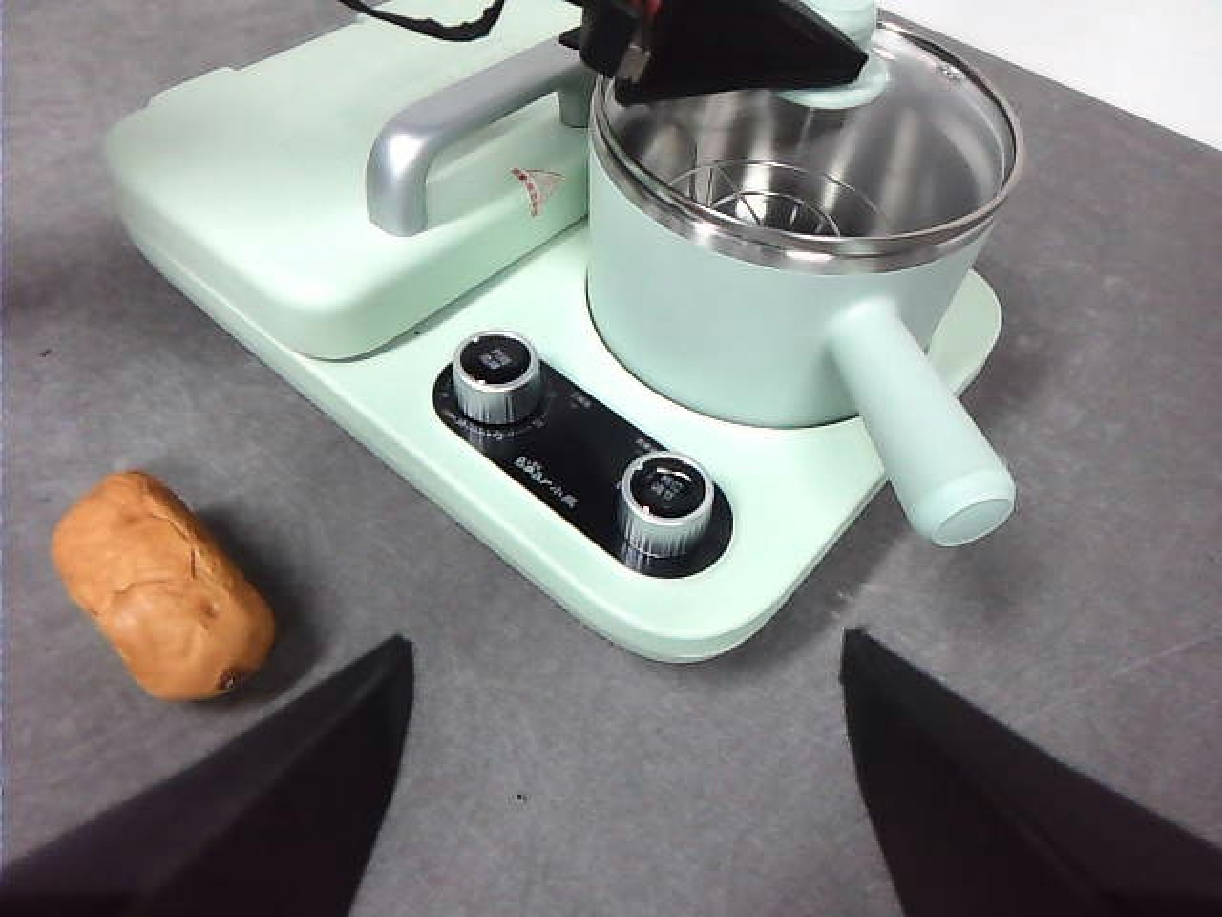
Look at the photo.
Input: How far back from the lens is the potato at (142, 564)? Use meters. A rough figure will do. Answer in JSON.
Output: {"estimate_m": 0.30}
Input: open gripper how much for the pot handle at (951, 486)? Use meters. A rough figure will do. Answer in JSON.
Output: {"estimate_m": 0.03}
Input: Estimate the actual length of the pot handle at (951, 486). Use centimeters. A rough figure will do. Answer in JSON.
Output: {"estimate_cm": 9}
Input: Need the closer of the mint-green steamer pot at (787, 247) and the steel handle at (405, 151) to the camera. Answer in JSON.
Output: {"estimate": "mint-green steamer pot"}
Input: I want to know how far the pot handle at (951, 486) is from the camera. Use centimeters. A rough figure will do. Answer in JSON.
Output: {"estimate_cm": 25}
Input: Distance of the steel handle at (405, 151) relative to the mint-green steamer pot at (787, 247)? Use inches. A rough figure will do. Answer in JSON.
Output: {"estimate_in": 6}
